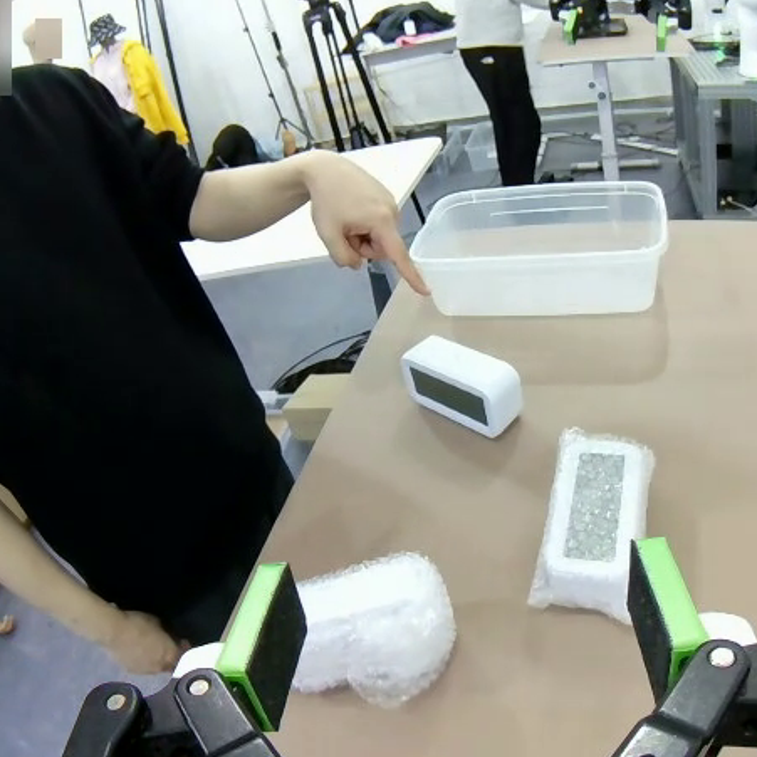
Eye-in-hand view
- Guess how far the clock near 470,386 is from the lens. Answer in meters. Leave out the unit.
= 0.608
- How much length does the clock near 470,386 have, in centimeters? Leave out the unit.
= 14.0
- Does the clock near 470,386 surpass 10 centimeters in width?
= nope
